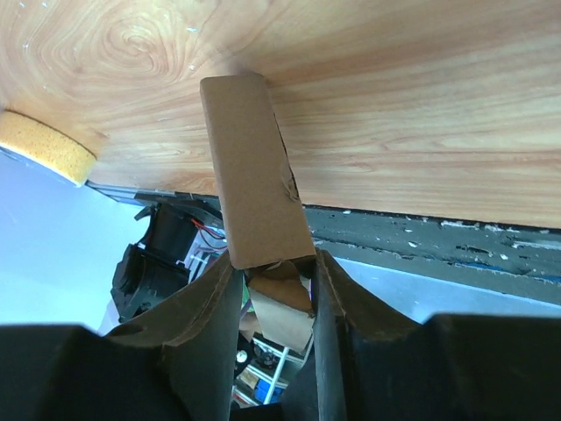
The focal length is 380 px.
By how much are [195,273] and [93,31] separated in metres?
0.38

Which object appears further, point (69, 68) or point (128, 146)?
point (128, 146)

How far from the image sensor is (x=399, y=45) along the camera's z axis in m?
0.11

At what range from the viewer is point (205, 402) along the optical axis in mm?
76

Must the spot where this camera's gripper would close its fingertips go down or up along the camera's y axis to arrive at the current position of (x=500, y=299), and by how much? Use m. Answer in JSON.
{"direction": "down", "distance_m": 0.056}

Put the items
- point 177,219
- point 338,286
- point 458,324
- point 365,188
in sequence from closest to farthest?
point 458,324 < point 338,286 < point 365,188 < point 177,219

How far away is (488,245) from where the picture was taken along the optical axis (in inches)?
8.85

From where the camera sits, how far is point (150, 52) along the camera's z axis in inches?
6.78

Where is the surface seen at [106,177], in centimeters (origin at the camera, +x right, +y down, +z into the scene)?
(-26.1, -4.9, 55.9)

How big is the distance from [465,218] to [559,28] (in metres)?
0.13

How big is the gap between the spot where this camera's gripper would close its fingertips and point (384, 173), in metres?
0.08

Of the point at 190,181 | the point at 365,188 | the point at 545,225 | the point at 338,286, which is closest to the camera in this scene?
the point at 338,286

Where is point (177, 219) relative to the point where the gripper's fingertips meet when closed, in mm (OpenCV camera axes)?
(-126, -5, 338)

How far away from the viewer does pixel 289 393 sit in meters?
0.23

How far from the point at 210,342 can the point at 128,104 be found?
8.32 inches

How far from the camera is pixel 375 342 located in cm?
4.5

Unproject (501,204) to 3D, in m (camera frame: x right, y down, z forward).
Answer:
(0.104, -0.003, 0.177)

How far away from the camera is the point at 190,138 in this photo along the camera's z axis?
26.0 centimetres

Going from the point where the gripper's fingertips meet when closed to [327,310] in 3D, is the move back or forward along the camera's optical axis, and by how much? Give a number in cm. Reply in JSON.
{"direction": "back", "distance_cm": 6.2}

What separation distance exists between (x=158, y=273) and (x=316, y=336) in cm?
38.1

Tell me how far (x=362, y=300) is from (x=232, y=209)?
0.193 ft

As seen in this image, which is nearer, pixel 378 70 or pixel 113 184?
pixel 378 70

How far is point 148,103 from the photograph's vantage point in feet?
0.76

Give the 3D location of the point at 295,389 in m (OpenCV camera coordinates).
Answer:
(0.009, 0.109, 0.229)

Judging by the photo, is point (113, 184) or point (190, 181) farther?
point (113, 184)

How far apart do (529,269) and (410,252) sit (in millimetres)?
81

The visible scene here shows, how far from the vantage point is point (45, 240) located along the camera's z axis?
0.67 metres
